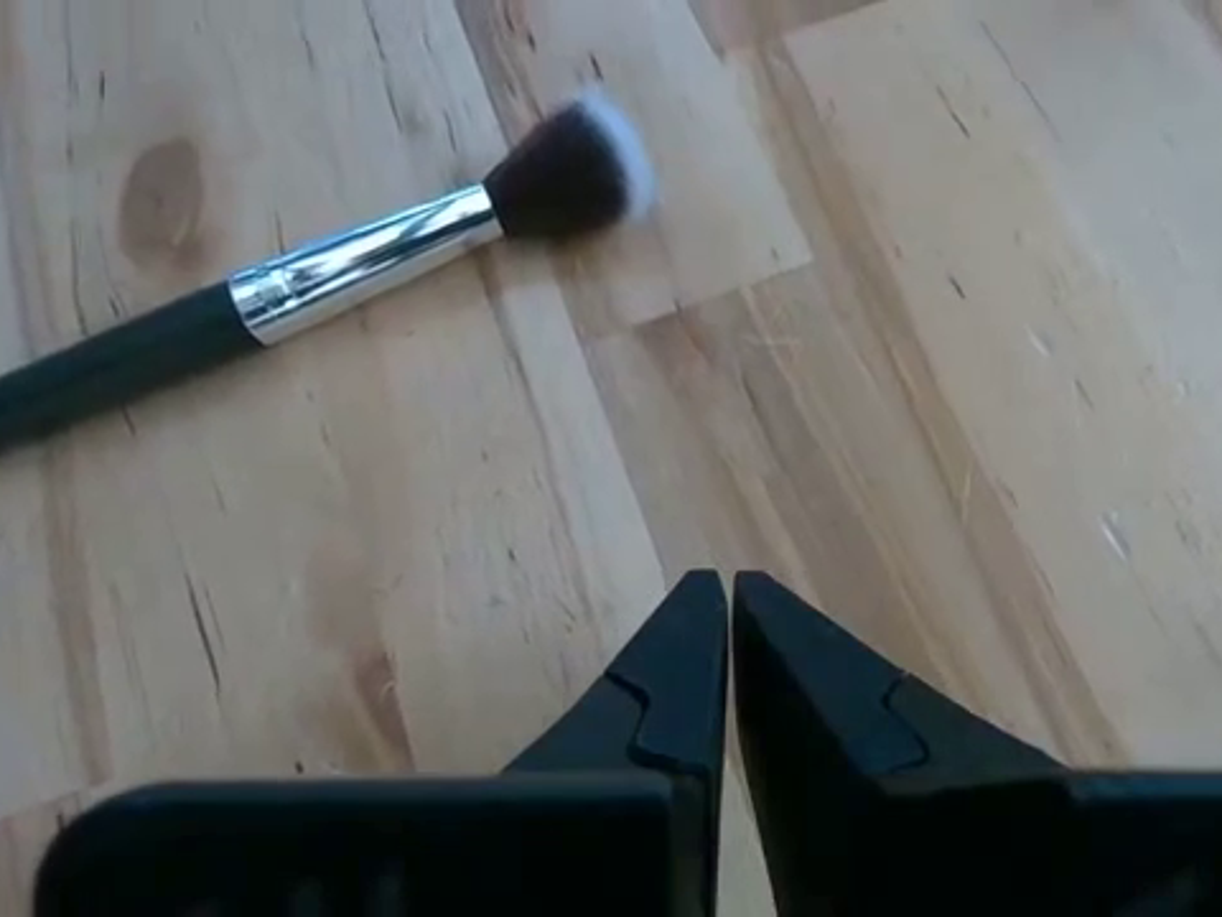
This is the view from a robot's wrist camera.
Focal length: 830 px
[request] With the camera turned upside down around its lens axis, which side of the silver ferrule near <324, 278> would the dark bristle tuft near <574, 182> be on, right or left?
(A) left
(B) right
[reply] A
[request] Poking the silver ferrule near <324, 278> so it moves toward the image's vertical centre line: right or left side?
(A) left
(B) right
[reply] A
